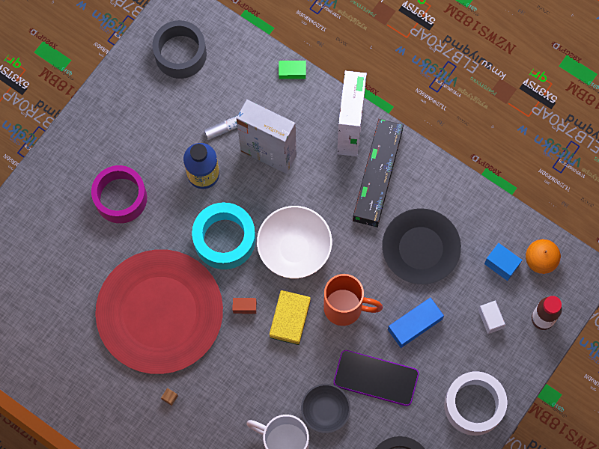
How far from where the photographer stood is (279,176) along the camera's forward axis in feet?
9.223

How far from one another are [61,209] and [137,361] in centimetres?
32.2

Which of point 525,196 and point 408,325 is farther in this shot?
point 525,196

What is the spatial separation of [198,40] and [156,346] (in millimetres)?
585

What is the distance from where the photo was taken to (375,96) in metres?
3.497

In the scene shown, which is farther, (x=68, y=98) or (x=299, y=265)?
(x=68, y=98)

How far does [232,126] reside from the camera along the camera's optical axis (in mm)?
2821

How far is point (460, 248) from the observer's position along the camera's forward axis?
2.753 m

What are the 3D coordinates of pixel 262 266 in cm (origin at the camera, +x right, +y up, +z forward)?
(-6.8, -7.6, 276.4)

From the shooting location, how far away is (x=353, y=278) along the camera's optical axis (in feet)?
8.674

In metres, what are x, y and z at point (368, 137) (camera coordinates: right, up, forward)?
(0.128, 0.163, 2.831)

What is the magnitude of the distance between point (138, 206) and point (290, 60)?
402mm

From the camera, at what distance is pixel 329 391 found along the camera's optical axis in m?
2.688

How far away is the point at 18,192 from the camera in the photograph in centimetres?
280.7

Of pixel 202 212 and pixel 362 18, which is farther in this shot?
pixel 362 18

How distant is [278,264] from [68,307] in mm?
387

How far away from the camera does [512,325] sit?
107.49 inches
